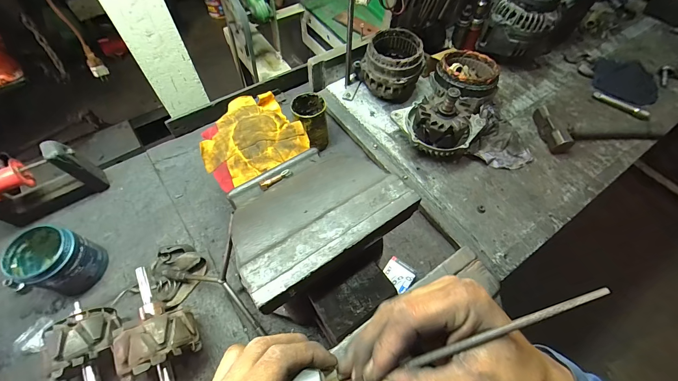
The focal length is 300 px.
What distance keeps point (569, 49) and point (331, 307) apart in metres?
0.997

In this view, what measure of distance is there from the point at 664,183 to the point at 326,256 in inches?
93.64

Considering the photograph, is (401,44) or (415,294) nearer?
(415,294)

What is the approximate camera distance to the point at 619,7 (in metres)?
0.996

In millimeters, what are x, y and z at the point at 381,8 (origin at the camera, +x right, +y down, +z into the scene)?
(103, -440, 727)

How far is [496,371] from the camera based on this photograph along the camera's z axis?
7.01 inches

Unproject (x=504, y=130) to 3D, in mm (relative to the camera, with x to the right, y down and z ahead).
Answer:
(382, -139, 692)

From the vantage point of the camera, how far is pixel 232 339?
495mm

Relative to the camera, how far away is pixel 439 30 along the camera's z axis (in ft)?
2.456

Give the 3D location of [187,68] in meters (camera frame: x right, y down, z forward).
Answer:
(-0.367, -0.295, 0.729)

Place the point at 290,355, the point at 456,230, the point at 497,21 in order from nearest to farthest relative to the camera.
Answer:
the point at 290,355
the point at 456,230
the point at 497,21

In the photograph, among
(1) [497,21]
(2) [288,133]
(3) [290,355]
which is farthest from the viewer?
(1) [497,21]

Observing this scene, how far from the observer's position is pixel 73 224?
59.2 cm

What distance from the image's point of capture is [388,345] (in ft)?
0.626

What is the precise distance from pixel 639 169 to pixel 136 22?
245.4cm

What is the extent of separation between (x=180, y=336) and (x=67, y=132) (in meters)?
0.990

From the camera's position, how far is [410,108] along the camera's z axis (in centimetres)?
65.7

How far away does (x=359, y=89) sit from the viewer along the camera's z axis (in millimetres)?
767

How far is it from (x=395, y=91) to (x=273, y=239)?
1.697 feet

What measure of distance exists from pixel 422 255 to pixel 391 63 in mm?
405

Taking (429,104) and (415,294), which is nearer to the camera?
(415,294)

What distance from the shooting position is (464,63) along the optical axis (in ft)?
2.356

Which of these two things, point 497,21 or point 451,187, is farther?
point 497,21
